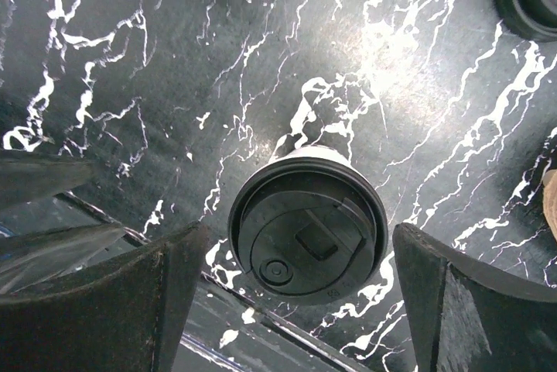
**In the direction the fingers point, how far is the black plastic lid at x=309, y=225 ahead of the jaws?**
Around 12 millimeters forward.

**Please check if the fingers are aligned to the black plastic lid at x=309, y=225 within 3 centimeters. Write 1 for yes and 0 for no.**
1

